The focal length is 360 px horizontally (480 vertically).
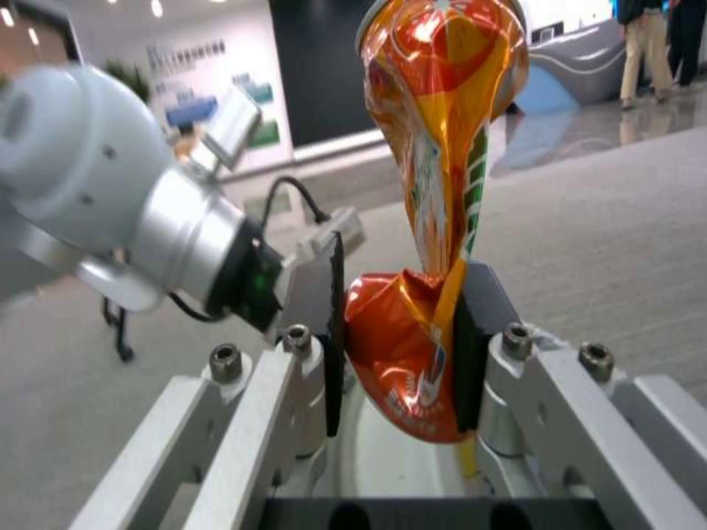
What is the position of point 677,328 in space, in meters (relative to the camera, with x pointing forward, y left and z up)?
(0.935, -0.856, -0.122)

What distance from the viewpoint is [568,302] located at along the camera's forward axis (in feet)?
3.754

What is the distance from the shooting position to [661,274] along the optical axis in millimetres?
1163

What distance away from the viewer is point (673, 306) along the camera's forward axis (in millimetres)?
1015

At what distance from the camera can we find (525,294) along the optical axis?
1244 mm

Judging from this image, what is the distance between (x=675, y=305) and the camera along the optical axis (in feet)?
3.341

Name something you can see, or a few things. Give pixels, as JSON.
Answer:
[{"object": "crushed orange can", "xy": [435, 207]}]

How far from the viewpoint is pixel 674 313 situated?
3.245 ft

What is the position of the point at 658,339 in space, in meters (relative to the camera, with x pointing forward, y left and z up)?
(0.914, -0.786, -0.141)

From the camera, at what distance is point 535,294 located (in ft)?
4.035

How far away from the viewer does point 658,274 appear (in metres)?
1.166
